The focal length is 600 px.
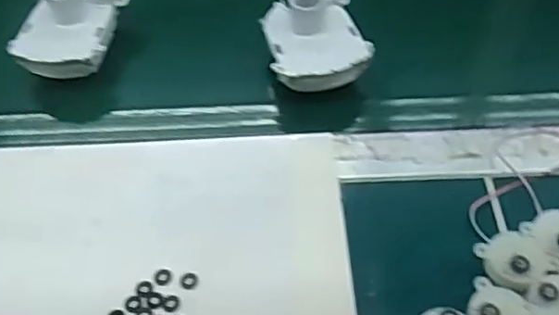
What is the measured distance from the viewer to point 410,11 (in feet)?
3.356

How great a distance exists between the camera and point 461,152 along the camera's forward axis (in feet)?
1.369

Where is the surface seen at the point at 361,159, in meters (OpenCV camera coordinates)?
(0.056, 0.002, 0.414)

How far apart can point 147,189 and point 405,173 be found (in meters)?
0.174

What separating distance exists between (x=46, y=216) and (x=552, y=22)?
1.180m

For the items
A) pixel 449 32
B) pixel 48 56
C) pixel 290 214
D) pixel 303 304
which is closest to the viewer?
pixel 303 304

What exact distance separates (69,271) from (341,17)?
10.49 inches

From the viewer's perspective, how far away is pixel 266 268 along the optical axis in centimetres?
36.5

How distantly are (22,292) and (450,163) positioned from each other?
0.287 meters

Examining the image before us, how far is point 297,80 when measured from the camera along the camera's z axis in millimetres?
430

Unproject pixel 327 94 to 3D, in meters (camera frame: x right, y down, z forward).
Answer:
(0.036, -0.047, 0.455)

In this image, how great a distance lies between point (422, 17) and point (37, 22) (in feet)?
2.311

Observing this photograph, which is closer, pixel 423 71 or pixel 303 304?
pixel 303 304

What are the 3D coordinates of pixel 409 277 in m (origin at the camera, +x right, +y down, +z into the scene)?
(0.076, 0.070, 0.353)

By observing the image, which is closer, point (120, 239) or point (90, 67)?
point (120, 239)

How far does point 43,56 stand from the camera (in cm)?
44.3

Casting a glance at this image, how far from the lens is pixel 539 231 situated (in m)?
0.349

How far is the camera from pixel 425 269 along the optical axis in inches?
13.93

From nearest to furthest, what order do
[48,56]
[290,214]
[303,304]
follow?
[303,304], [290,214], [48,56]

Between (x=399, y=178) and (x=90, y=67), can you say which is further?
(x=90, y=67)

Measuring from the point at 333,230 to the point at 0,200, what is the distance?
8.74 inches

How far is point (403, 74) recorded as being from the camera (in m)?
1.058

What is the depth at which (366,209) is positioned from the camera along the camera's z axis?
1.275ft
